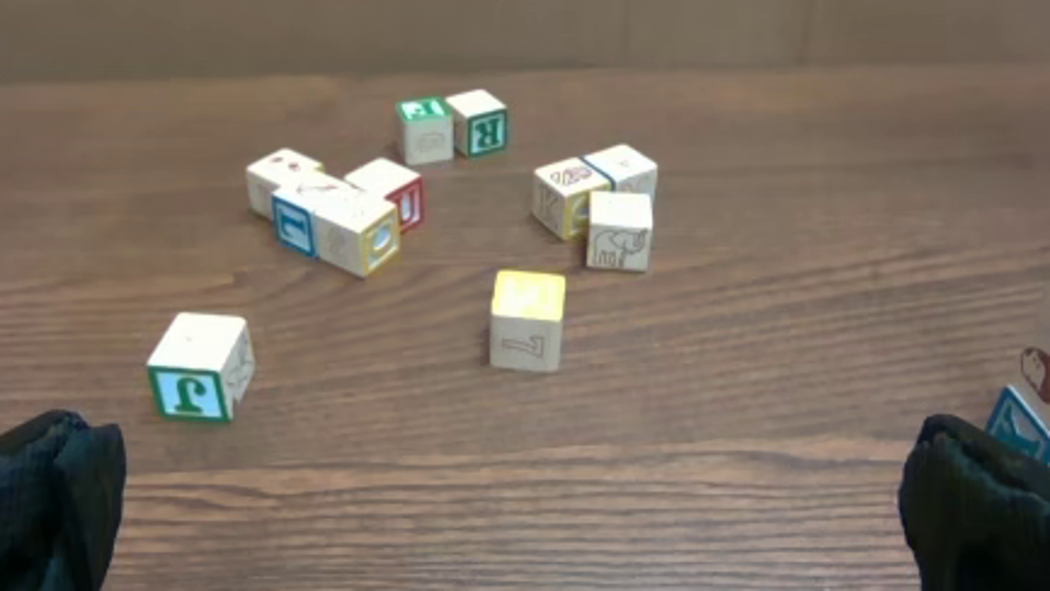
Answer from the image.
Looking at the green-lettered cube at (202,359), how wide is it? Tell me briefly.
Maybe 41 mm.
What is the distance between the camera and the green-lettered cube at (202,359)? Tell me briefly.
301 mm or so.
